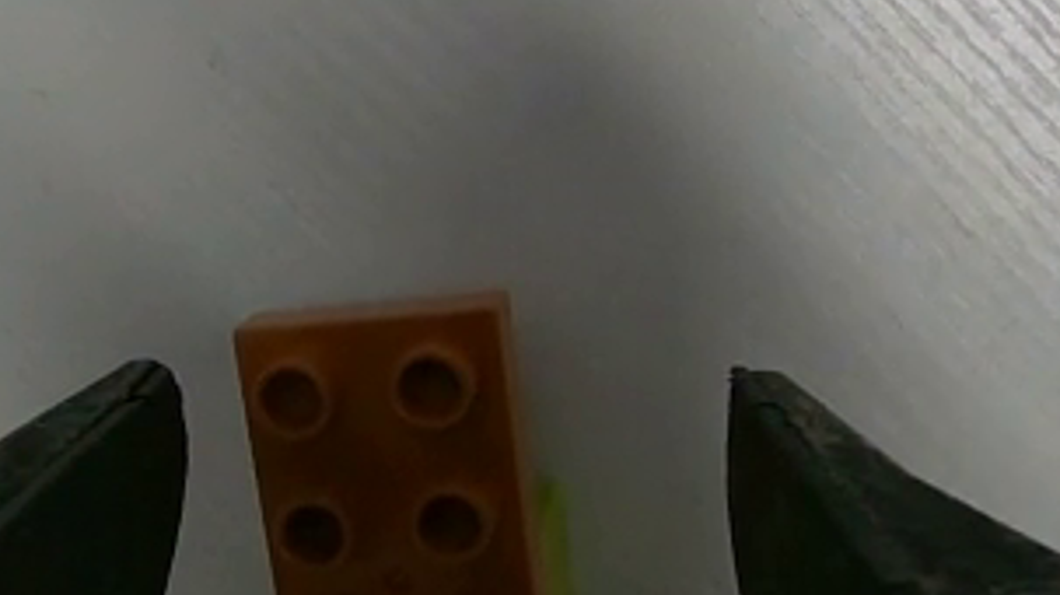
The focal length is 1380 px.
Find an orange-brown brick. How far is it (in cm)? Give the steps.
Position in the image: (379, 407)
Edge pixels: (279, 587), (544, 541)
Size in the image = √((544 − 279)² + (587 − 541)²) = 269 px
Real size ≈ 3.2 cm
Depth = focal length × real size ÷ size in the image = 1380 × 3.2 ÷ 269 = 16.4 cm
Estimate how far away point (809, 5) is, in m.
0.168
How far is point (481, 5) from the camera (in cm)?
17.5
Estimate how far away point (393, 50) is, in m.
0.178
